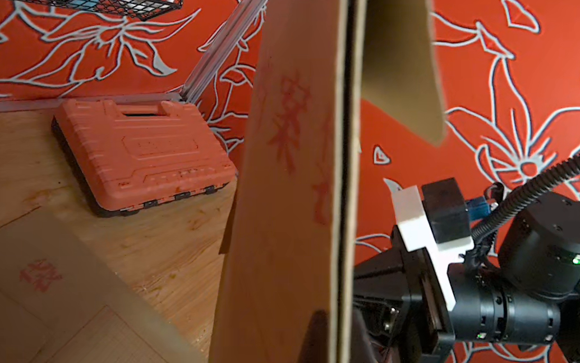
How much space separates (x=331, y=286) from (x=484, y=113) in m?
0.709

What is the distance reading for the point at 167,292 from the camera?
607 mm

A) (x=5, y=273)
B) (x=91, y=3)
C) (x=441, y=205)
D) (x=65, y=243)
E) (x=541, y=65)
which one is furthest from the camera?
(x=541, y=65)

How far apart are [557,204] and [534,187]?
6.8 cm

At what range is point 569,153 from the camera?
0.614 metres

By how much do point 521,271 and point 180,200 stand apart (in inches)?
22.79

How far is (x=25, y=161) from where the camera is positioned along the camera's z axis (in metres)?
0.589

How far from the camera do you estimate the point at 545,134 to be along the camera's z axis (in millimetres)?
626

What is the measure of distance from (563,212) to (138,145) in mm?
606

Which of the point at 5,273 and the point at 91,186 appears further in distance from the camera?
the point at 91,186

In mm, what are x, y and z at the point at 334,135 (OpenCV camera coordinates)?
(8, -8, 68)

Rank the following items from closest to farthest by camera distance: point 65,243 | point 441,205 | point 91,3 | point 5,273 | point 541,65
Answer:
1. point 441,205
2. point 91,3
3. point 5,273
4. point 65,243
5. point 541,65

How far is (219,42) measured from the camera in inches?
34.81

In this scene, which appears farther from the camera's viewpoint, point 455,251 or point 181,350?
point 181,350

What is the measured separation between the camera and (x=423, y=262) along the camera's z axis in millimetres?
312

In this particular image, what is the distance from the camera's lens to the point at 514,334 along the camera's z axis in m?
0.310

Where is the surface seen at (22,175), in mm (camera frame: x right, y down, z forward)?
(-362, -15, 575)

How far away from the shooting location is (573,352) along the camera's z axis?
313 millimetres

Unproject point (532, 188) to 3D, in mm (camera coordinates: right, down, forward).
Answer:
(159, 4, 232)

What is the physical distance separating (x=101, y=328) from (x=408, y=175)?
55.8cm

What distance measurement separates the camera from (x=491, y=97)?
25.76 inches

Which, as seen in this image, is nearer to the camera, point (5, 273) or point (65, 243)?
point (5, 273)

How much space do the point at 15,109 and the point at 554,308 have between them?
0.759m
